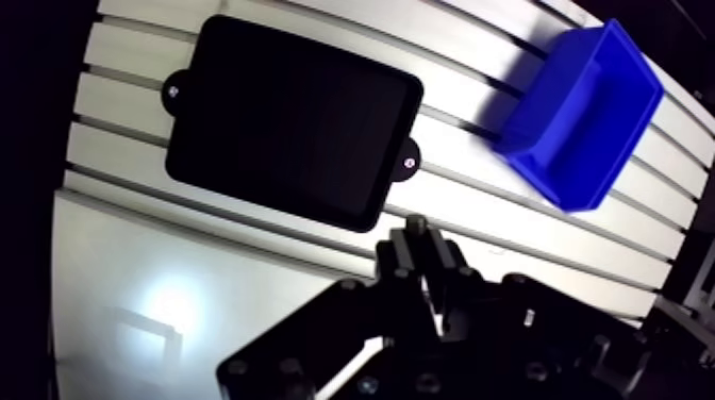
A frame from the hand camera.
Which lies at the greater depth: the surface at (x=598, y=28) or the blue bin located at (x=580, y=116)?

The blue bin located at (x=580, y=116).

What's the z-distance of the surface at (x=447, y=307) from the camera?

Approximately 13.6 cm.

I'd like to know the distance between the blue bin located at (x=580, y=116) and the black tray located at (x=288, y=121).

Approximately 30.6 cm.

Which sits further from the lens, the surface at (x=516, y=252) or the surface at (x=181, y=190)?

The surface at (x=516, y=252).

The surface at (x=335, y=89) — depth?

Approximately 33.9 cm.

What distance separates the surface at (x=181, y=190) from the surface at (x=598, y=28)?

Approximately 41.9 cm.

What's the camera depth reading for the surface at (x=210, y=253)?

Approximately 37.3 cm.

